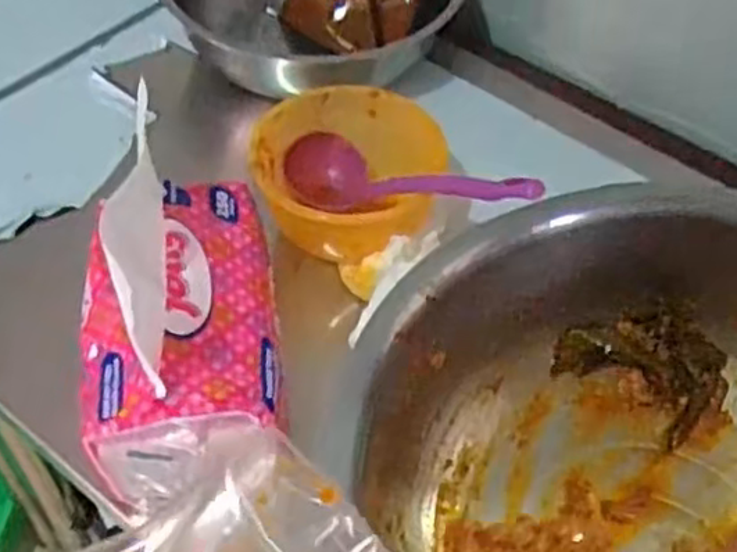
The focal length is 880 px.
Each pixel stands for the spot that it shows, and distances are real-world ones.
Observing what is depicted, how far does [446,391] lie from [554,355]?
8.3cm

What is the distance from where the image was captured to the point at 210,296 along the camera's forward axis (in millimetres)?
517

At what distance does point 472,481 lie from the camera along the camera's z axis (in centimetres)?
54.2

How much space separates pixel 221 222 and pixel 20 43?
113.8 cm

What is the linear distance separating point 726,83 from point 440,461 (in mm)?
455

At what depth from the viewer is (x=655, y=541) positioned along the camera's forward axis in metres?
0.53

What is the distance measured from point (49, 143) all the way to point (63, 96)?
0.05 meters

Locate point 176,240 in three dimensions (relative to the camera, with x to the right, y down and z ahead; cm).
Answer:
(-11.5, -2.1, 53.2)

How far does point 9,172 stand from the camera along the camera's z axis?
682mm

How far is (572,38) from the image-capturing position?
0.81 meters

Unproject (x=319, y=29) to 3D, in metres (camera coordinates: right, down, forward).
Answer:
(-0.042, -0.215, 0.767)

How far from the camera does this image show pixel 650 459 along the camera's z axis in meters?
0.56

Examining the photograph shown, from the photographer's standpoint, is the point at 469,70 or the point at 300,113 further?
the point at 469,70

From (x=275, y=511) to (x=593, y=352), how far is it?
0.32 metres

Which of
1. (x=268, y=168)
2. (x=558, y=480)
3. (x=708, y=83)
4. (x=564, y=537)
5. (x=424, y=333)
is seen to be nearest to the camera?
(x=564, y=537)

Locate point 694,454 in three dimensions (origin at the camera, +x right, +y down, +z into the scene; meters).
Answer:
(0.214, 0.117, 0.567)

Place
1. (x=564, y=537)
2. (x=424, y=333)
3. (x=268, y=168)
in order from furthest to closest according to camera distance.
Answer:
(x=268, y=168) → (x=424, y=333) → (x=564, y=537)

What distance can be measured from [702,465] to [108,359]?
379 millimetres

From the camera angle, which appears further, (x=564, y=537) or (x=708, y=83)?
(x=708, y=83)

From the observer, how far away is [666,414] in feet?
1.88

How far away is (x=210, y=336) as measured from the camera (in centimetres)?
50.3

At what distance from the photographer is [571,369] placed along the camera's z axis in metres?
0.58

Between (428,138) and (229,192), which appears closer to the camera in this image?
(229,192)
